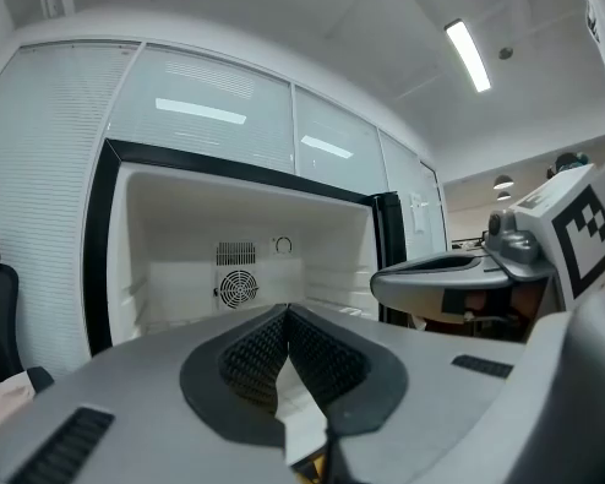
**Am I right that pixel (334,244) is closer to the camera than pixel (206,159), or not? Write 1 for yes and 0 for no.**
0

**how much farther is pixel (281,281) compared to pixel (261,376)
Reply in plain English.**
It's 34.9 centimeters farther away.

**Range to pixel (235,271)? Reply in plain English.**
About 36.8 centimeters.

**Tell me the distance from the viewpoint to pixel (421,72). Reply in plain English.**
The depth is 159.6 centimeters.

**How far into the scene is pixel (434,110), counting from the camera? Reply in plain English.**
It's 220.6 centimeters away.

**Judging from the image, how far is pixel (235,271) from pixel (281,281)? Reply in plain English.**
roughly 11.4 centimeters

